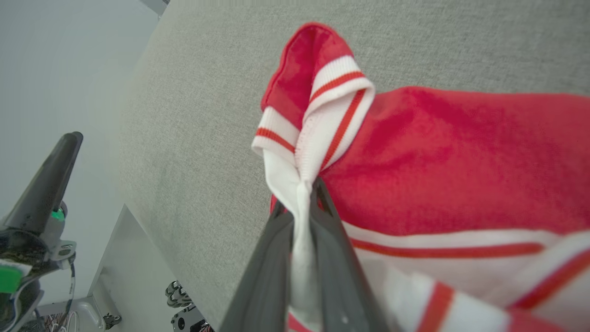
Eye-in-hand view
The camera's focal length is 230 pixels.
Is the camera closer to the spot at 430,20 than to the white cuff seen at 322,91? No.
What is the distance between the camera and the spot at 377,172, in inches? 5.3
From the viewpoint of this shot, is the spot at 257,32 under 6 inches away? No.
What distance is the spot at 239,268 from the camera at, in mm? 187
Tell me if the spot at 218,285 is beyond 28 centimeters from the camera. No.
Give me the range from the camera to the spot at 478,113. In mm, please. 122
